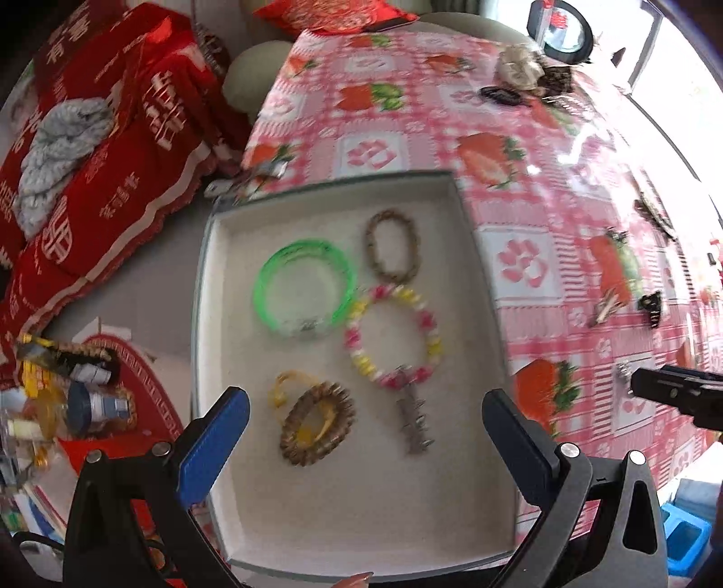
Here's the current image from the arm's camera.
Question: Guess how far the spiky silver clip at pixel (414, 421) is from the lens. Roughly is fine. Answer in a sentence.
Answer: Seen from the camera, the spiky silver clip at pixel (414, 421) lies at a depth of 7 inches.

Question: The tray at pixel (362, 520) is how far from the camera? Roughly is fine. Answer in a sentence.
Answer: From the viewpoint of this photo, the tray at pixel (362, 520) is 6 inches away.

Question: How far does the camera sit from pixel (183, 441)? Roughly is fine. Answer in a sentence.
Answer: The depth at pixel (183, 441) is 3 inches.

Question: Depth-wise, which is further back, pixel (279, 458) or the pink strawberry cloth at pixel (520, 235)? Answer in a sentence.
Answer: Measured from the camera, the farther of pixel (279, 458) and the pink strawberry cloth at pixel (520, 235) is the pink strawberry cloth at pixel (520, 235).

